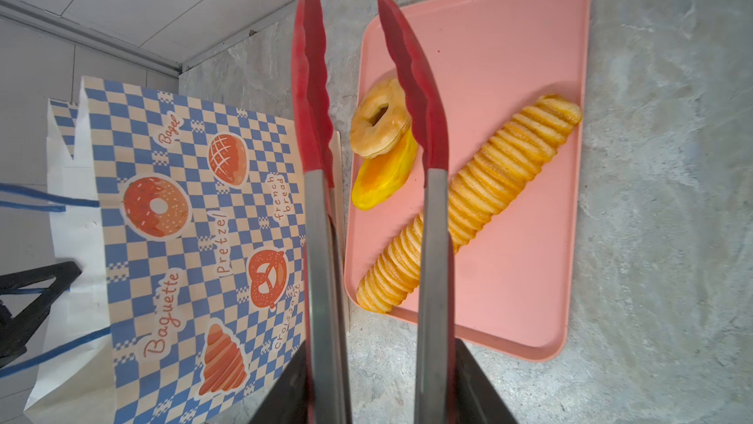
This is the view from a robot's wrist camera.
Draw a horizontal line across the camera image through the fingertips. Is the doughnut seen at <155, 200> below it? no
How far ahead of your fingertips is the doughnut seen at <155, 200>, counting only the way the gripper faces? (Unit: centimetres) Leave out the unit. 13
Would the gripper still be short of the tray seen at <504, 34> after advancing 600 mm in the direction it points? no
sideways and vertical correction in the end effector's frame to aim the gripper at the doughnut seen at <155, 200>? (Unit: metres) 0.18 to the left, 0.02 down
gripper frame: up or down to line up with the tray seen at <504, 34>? up
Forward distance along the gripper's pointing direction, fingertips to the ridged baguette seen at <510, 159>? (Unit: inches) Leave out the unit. 8
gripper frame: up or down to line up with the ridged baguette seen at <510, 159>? down
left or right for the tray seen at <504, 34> right
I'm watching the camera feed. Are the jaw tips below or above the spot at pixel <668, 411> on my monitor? above
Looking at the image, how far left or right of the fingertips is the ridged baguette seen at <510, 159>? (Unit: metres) 0.13 to the right
